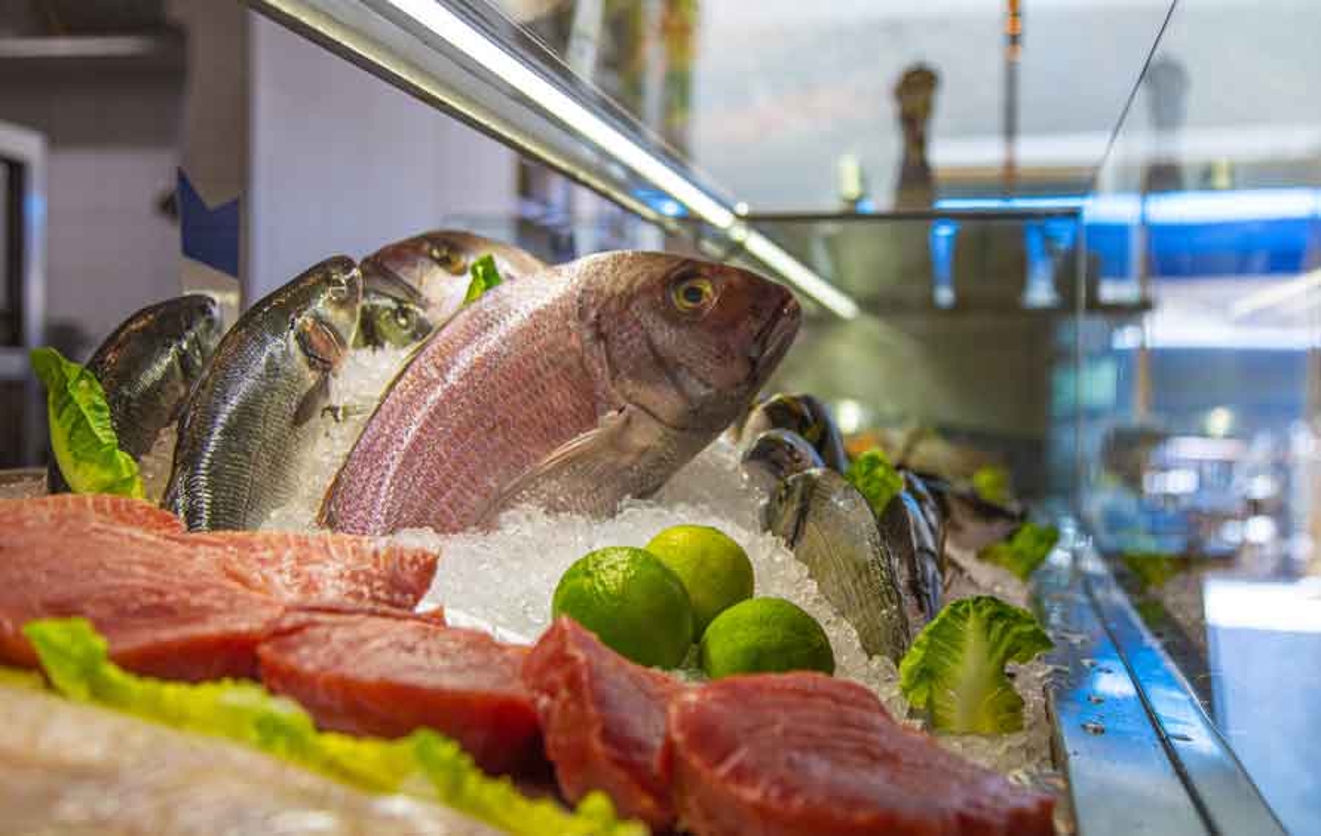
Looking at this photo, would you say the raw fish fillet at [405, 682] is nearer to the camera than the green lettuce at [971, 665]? yes
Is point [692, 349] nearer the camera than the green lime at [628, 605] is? no
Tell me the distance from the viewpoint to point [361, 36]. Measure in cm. Somewhere near 92.3 centimetres.
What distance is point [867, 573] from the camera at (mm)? Maybe 902 millimetres.
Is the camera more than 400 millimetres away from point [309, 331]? yes
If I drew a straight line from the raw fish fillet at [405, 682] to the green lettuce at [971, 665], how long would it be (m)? 0.263 metres or so.
